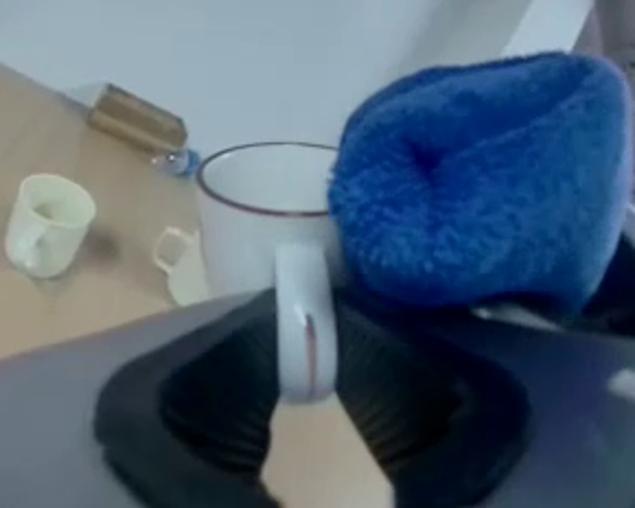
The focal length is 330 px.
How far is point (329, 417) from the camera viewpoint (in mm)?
484

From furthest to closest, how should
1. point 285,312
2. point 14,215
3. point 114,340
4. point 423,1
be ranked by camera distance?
point 423,1
point 14,215
point 285,312
point 114,340

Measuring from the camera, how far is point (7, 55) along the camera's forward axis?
48.8 cm

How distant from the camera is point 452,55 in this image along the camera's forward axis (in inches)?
41.22

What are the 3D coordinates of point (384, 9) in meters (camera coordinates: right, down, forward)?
(0.237, -0.759, 0.850)

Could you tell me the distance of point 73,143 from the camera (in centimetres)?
53.1

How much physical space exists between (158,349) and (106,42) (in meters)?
0.856

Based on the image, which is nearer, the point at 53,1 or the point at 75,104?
the point at 53,1

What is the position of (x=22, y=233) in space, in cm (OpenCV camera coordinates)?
(-30.2, 0.3, 27.7)

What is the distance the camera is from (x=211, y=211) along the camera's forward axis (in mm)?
110

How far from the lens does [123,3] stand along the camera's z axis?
535 mm

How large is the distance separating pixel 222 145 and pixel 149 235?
49.9 cm

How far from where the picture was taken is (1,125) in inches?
15.78

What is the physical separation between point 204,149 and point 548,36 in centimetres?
141.5

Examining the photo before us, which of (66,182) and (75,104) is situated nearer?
(66,182)

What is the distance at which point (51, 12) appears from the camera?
472 millimetres

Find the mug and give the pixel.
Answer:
(257,213)

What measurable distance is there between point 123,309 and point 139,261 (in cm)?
9.9
